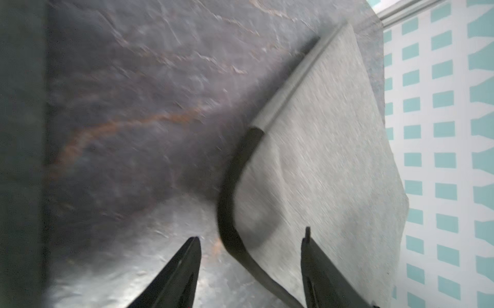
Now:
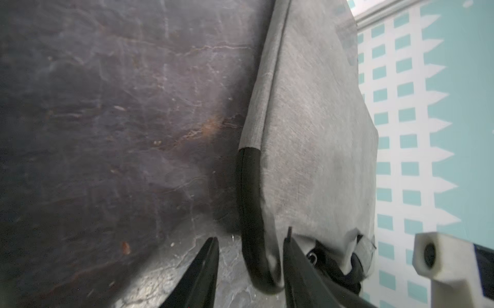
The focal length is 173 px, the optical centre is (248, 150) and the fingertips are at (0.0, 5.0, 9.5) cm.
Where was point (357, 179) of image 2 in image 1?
[376, 235]
